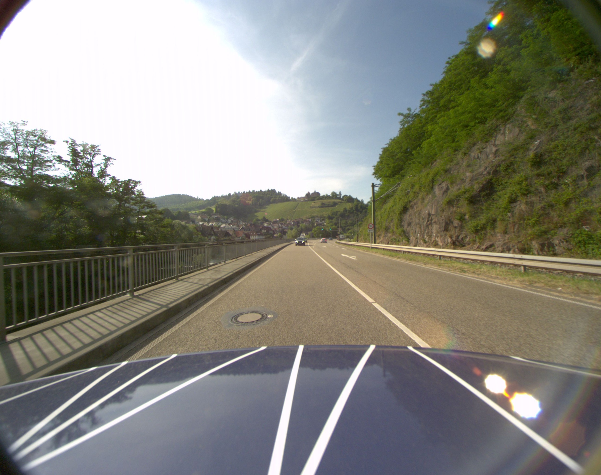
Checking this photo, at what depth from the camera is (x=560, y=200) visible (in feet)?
41.6

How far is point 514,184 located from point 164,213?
5500cm

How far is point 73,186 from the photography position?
25752 millimetres

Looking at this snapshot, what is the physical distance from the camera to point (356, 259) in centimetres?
1516

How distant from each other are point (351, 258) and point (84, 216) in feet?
135

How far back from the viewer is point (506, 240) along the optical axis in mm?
15044

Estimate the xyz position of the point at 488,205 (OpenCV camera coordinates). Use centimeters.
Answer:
(1506, -274, 1705)

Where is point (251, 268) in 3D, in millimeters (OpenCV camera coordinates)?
(-2740, 1578, 11629)

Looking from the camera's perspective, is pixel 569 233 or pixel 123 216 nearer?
pixel 569 233

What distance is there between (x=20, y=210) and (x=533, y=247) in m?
43.0

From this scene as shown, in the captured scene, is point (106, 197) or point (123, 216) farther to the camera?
point (123, 216)

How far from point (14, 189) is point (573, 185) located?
5137 cm

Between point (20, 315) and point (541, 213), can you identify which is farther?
point (541, 213)

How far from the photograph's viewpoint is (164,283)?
6.48 meters

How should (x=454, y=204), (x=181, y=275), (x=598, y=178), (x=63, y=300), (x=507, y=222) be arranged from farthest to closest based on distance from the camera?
1. (x=454, y=204)
2. (x=507, y=222)
3. (x=598, y=178)
4. (x=181, y=275)
5. (x=63, y=300)

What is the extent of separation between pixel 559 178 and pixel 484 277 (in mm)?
12533

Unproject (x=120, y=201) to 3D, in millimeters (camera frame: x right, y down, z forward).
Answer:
(-30229, -6444, 35270)

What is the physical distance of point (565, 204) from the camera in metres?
12.5

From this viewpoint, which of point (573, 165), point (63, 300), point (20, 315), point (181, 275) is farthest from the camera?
point (573, 165)

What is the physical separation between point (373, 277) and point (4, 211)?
32084 mm

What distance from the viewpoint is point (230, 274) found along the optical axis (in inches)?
351

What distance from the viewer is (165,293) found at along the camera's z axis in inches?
235

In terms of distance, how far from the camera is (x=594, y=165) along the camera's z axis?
11349mm
